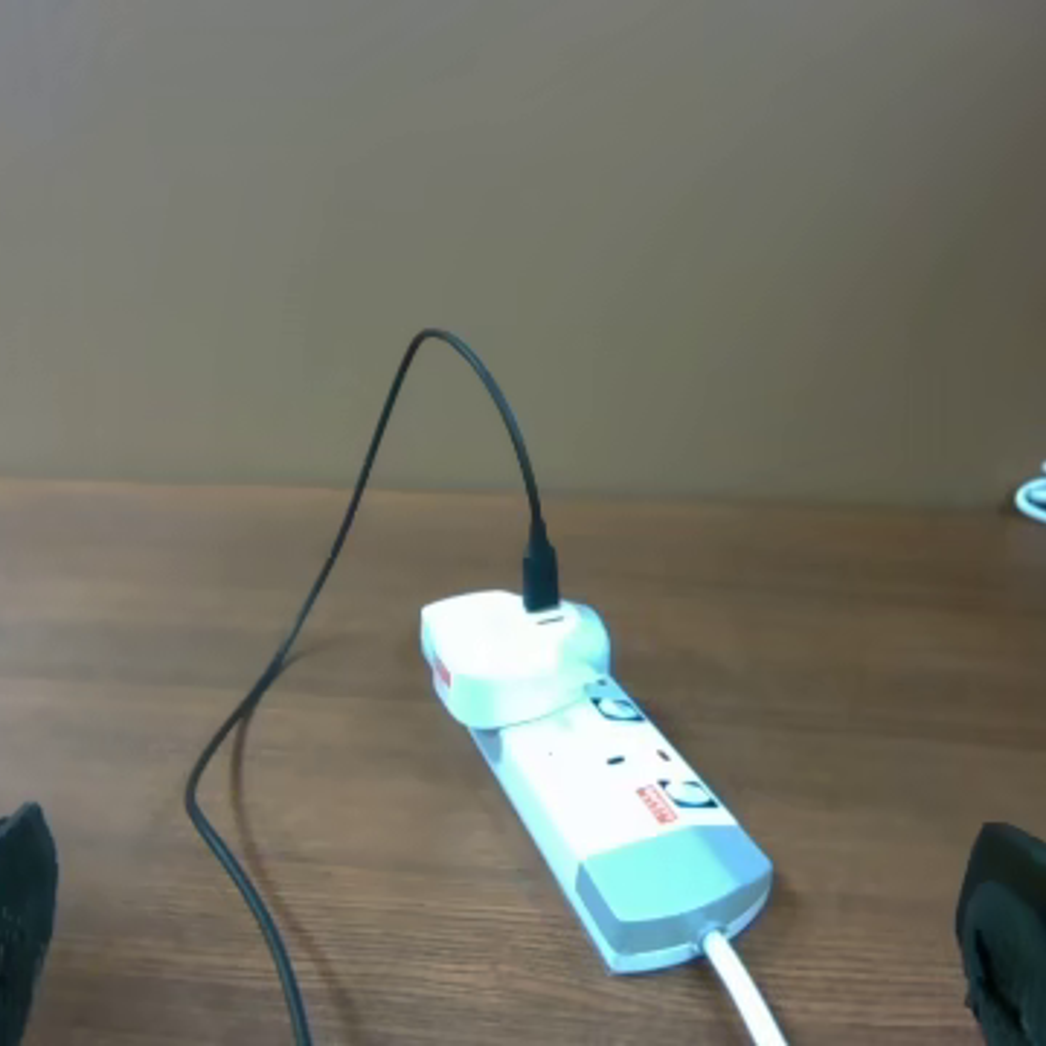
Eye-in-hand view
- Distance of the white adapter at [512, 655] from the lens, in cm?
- The depth is 36.9 cm.
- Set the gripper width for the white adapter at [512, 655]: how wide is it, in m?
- About 0.066 m.
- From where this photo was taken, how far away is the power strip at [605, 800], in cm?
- 33.7 cm or so.
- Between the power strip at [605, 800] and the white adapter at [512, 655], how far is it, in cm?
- Looks like 6.6 cm.
